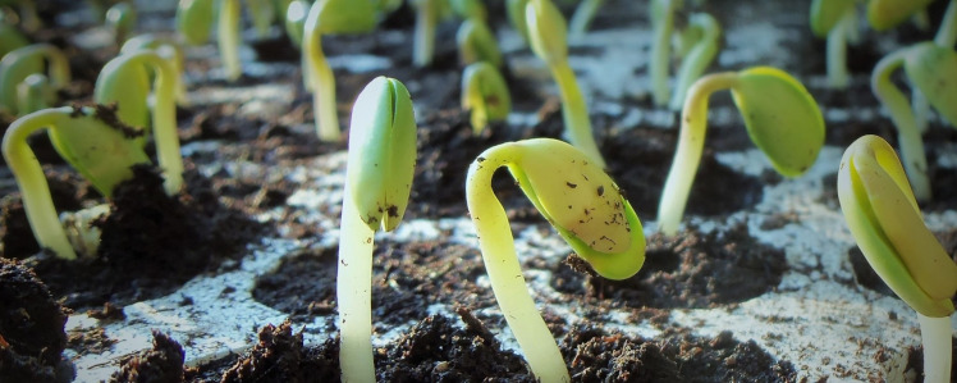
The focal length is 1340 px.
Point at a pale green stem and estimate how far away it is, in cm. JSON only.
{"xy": [688, 149], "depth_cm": 27.2}
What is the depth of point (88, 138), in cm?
26.0
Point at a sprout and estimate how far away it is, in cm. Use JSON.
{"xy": [763, 122], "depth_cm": 25.9}
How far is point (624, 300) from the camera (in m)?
0.258
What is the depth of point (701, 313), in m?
0.255
